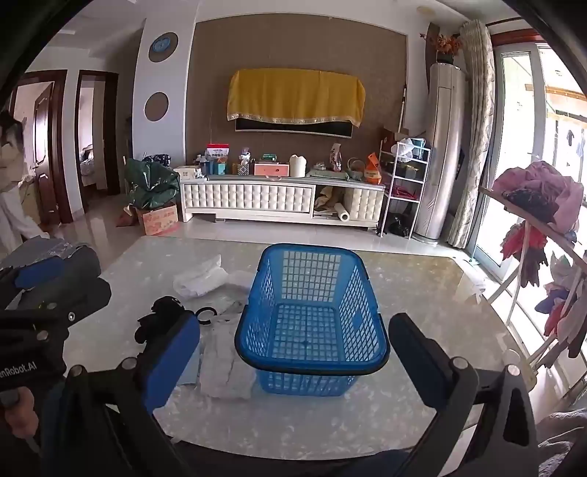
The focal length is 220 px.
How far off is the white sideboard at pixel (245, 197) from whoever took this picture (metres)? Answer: Around 1.798 m.
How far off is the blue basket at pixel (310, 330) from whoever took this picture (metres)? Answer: Around 0.411 m.
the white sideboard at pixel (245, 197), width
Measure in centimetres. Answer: Maybe 37.8 cm.
